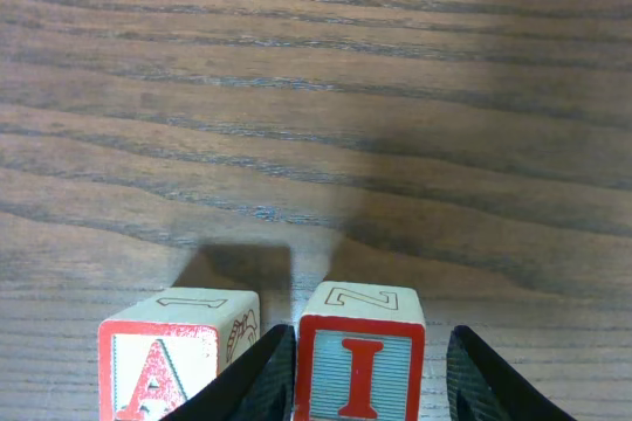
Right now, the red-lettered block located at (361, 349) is 1.2 centimeters from the gripper tips.
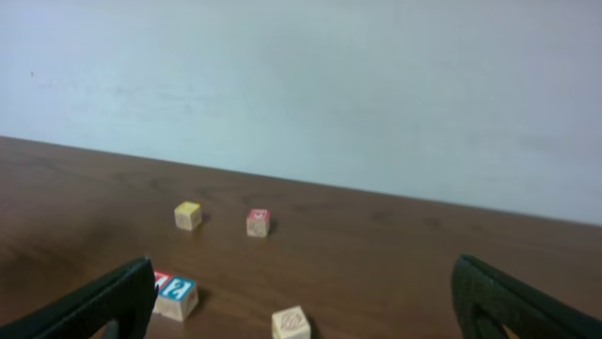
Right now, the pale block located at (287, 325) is 23.2 centimeters from the gripper tips.
